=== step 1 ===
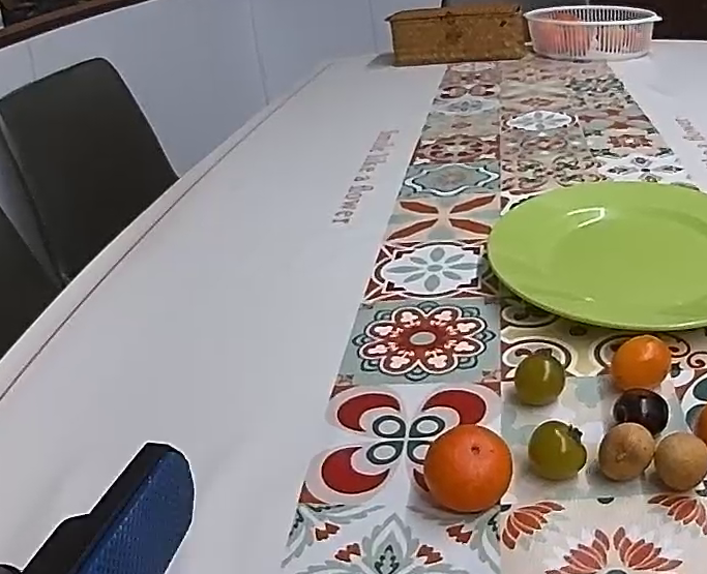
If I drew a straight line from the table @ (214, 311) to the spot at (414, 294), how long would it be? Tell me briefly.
The distance is about 6.1 inches.
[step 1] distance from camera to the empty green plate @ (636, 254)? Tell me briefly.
17.4 inches from the camera.
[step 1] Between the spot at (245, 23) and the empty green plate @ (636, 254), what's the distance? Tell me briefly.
Around 75.6 inches, point to point.
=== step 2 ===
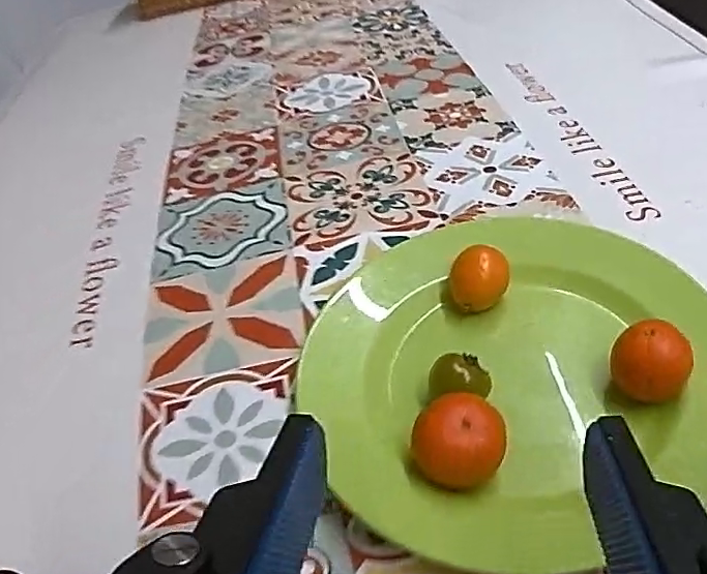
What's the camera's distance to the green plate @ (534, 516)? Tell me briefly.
Close to 9.5 inches.
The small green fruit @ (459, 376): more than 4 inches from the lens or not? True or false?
true
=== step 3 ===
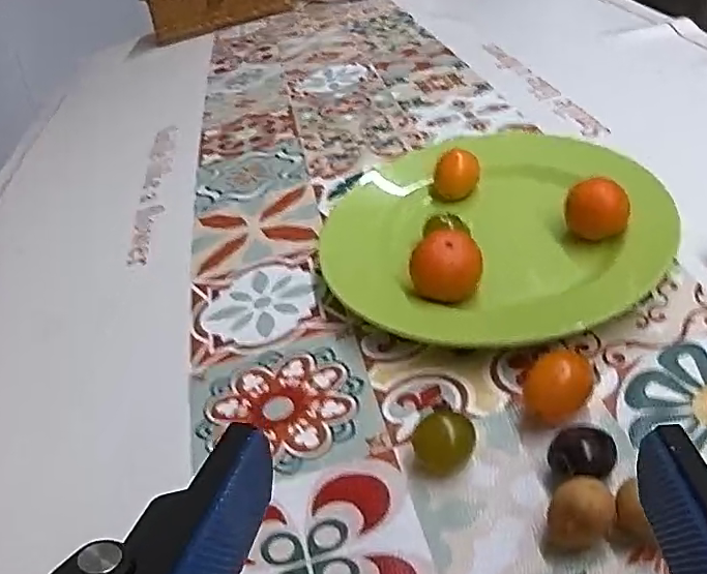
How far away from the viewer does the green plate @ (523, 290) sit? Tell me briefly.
Somewhere near 13.6 inches.
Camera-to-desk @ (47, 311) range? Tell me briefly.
About 17.7 inches from the camera.
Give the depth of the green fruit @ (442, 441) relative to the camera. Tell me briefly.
Roughly 10.3 inches.
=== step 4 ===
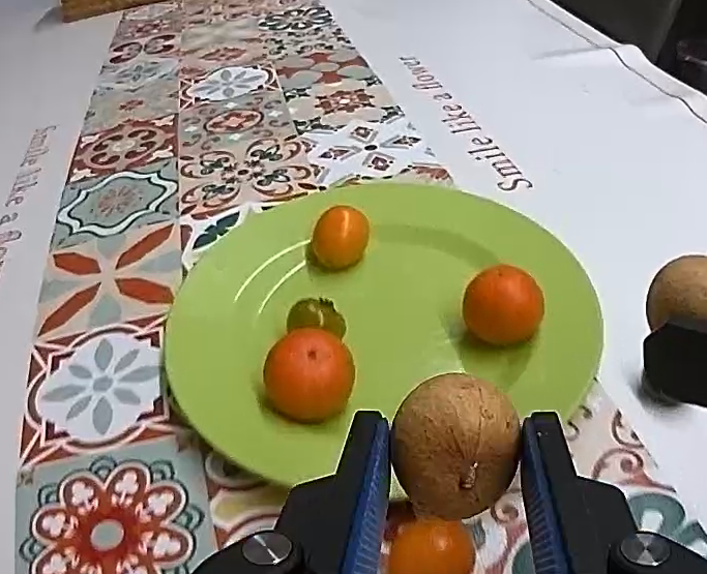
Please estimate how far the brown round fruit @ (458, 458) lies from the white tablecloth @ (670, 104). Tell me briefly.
Just about 21.1 inches.
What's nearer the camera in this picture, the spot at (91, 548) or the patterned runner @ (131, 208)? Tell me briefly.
That's the spot at (91, 548).
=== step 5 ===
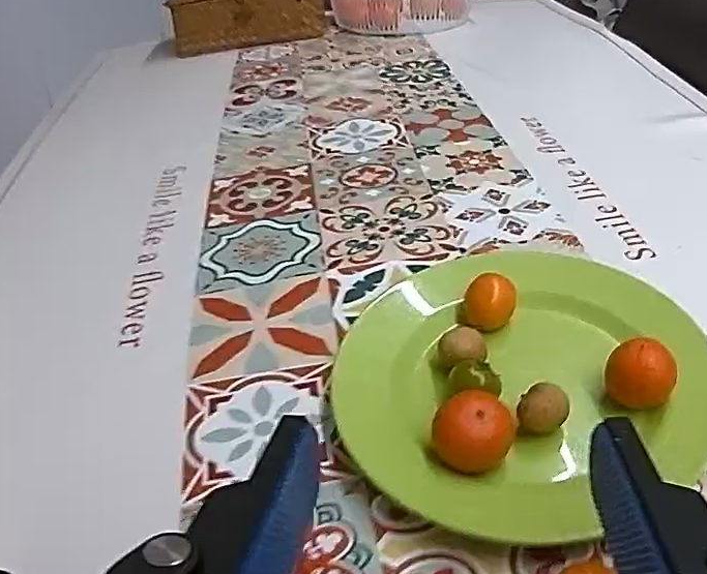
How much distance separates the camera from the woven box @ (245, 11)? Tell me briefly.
Looks like 37.6 inches.
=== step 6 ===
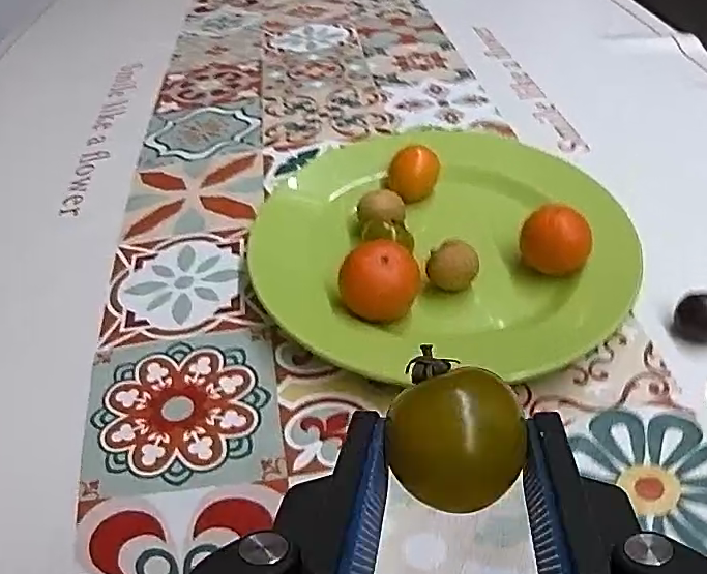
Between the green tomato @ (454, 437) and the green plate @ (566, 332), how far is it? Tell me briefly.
I'd say 7.9 inches.
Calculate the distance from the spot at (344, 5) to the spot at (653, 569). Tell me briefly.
Estimated: 29.9 inches.
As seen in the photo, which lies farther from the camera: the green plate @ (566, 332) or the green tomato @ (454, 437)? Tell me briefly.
Probably the green plate.
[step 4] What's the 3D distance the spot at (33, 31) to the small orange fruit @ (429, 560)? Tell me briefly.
About 39.9 inches apart.
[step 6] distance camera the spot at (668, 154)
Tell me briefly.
17.5 inches.
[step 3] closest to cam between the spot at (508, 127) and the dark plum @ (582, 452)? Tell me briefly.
The dark plum @ (582, 452) is nearer.
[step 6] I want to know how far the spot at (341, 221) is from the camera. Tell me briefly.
15.1 inches, roughly.
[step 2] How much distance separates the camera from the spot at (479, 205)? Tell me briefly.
Its depth is about 16.7 inches.
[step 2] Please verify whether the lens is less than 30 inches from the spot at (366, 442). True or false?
true
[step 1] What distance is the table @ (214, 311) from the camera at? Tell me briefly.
It's 19.2 inches away.
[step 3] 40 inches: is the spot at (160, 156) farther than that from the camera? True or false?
false
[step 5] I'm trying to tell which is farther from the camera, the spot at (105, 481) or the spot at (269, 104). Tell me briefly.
The farther one is the spot at (269, 104).
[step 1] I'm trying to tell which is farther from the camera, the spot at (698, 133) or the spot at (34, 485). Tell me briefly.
The spot at (698, 133) is deeper.
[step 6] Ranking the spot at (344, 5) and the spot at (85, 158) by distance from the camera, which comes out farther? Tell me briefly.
The spot at (344, 5) lies farther out.
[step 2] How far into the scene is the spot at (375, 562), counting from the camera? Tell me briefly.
The spot at (375, 562) sits about 10.0 inches away.
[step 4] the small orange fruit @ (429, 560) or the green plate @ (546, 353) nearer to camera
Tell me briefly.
Closer: the small orange fruit
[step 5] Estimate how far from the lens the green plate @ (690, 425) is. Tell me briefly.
Its depth is about 11.5 inches.
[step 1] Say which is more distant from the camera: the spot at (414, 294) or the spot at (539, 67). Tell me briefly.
My answer is the spot at (539, 67).
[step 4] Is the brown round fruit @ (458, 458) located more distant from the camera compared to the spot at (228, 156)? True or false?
false
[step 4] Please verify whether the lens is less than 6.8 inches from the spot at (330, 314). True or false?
false
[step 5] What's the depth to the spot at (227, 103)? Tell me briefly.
About 30.8 inches from the camera.
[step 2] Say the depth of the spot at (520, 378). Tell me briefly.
That's 12.0 inches.
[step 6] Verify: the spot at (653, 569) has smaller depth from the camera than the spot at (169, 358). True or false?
true
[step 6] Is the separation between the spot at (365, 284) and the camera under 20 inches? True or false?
true
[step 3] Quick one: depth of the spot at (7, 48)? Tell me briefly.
Depth: 67.4 inches.
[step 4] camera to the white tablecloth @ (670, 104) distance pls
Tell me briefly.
The white tablecloth @ (670, 104) sits about 20.7 inches away.
